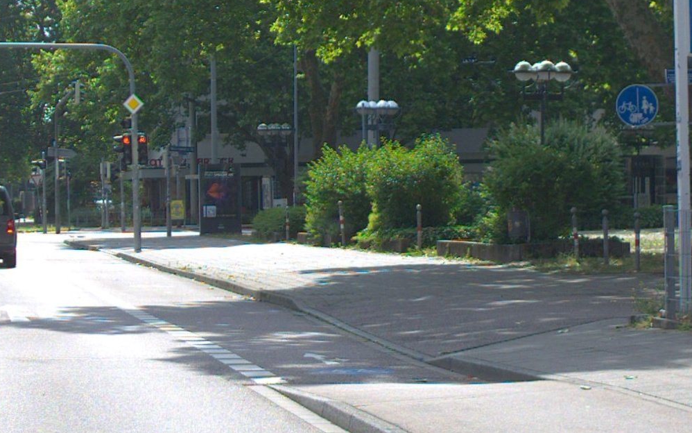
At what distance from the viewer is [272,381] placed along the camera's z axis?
1891 cm

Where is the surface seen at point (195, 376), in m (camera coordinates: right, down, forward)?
(-1.24, 1.30, 19.48)

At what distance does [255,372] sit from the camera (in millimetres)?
19951

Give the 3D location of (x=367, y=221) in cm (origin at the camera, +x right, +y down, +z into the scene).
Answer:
(52, 13, 5697)

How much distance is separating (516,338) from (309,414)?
693cm

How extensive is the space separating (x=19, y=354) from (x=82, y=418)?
575 cm

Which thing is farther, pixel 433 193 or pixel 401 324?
pixel 433 193

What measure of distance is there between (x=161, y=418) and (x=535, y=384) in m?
3.37

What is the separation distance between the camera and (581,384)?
16927mm

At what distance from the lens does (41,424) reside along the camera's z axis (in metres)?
15.4

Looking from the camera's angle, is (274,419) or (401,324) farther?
(401,324)

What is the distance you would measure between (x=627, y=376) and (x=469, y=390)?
3.87ft

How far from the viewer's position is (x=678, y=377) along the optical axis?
16861 millimetres

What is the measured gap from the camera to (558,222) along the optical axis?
42.9 meters

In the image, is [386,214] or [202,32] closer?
[386,214]

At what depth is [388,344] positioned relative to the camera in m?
23.7

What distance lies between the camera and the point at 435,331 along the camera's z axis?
979 inches

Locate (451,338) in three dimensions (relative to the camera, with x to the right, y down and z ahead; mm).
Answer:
(1062, 1223, 24177)

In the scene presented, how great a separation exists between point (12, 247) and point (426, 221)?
922 centimetres

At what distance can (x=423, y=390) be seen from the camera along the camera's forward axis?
17442 millimetres

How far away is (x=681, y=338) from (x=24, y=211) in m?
34.1

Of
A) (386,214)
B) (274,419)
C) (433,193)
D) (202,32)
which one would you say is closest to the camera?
(274,419)

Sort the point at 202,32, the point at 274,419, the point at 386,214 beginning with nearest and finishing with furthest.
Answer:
the point at 274,419, the point at 386,214, the point at 202,32
